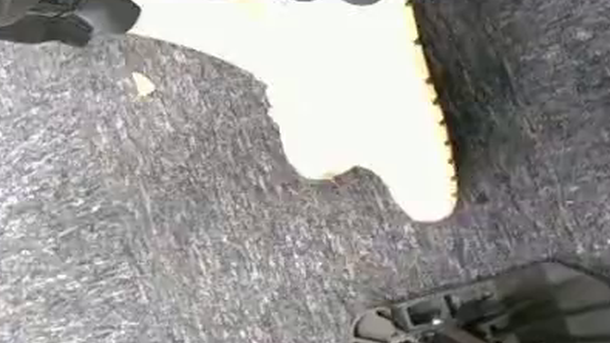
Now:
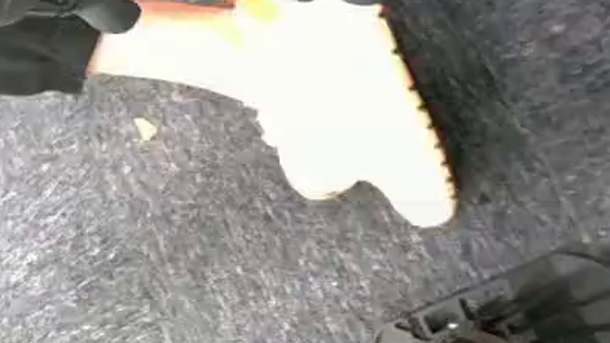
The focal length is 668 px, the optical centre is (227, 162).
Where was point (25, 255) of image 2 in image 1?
[6, 197]
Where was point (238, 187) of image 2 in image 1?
[232, 155]
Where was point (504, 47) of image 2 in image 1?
[524, 47]
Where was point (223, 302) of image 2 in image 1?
[204, 268]
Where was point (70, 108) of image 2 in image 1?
[66, 54]
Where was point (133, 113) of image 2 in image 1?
[132, 67]
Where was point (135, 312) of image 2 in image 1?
[113, 268]
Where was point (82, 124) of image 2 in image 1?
[77, 71]
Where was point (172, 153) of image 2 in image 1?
[168, 113]
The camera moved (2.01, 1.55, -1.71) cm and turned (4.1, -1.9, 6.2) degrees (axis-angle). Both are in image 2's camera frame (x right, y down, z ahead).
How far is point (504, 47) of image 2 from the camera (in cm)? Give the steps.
In image 1: (524, 47)
Lens distortion: small
With the camera's turn undone = (524, 47) rotated by (-4.1, 1.9, -6.2) degrees = (536, 62)
Disparity in x = 536 - 504 = 32 px
Pixels from centre = 536 - 227 = 309 px
Depth = (focal length * move right - pixels from centre * move ahead) / disparity = (668 * 2.01 - 309 * (-1.71)) / 32 = (1342.68 - (-528.39)) / 32 = 1871.07 / 32 = 58.5 cm
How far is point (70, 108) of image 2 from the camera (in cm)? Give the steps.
In image 1: (66, 54)
Lens distortion: small
With the camera's turn undone = (66, 54) rotated by (-4.1, 1.9, -6.2) degrees = (82, 120)
Disparity in x = 82 - 70 = 12 px
Pixels from centre = 82 - 227 = -145 px
Depth = (focal length * move right - pixels from centre * move ahead) / disparity = (668 * 2.01 - (-145) * (-1.71)) / 12 = (1342.68 - 247.95) / 12 = 1094.73 / 12 = 91.2 cm
